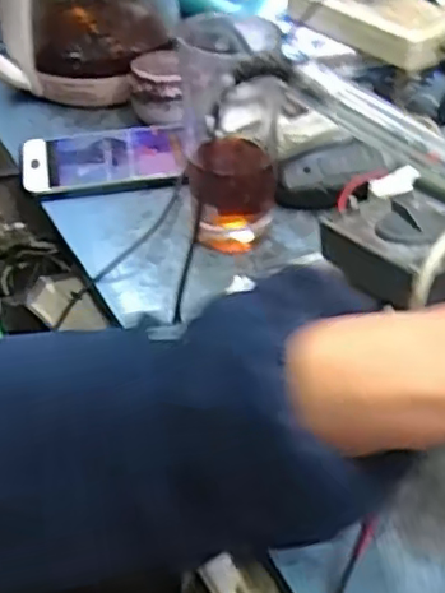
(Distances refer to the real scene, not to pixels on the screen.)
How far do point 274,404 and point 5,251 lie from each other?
1.639 ft

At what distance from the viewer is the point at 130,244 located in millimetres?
570

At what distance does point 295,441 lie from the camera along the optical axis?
290 millimetres

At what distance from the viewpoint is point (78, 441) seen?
0.318 meters

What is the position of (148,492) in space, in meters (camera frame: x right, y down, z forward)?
(-0.027, 0.072, 0.309)

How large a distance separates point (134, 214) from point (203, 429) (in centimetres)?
32.3

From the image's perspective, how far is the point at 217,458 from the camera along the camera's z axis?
299 millimetres

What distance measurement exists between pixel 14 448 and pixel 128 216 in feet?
0.989

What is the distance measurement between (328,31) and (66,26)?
0.257 meters

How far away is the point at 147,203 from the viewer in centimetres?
61.6

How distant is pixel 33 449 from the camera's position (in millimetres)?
322

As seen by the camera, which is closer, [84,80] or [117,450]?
[117,450]

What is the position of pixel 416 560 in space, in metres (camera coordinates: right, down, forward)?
(0.094, 0.127, 0.389)

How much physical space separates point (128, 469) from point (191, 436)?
2.8 centimetres

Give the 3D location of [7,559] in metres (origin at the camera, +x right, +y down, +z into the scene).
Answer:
(-0.084, 0.103, 0.338)

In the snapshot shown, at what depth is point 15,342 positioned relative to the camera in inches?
14.64

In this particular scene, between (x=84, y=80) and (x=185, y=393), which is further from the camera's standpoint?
(x=84, y=80)

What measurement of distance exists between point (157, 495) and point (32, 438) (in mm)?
54

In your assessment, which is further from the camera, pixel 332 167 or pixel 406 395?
pixel 332 167

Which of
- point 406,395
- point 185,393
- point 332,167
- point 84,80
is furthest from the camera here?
point 84,80

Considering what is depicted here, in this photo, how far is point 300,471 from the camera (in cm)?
29.6

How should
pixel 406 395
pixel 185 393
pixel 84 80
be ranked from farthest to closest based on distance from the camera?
pixel 84 80
pixel 185 393
pixel 406 395

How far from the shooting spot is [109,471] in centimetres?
31.2
